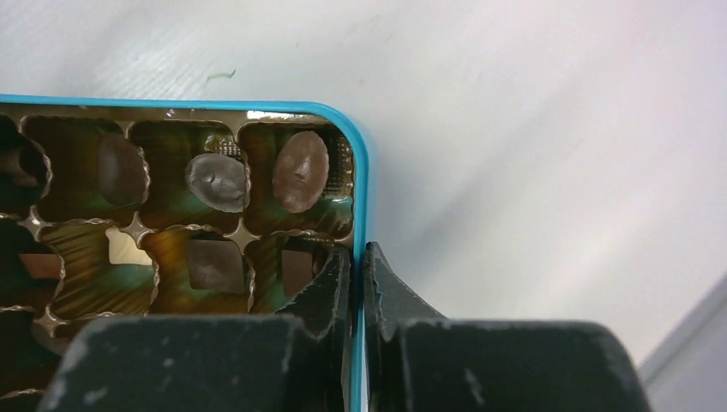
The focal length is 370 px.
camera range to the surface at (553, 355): 0.032 meters
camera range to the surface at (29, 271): 0.172 meters
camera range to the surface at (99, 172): 0.168 meters
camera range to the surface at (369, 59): 0.231 meters
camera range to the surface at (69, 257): 0.175 meters
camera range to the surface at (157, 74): 0.212 meters
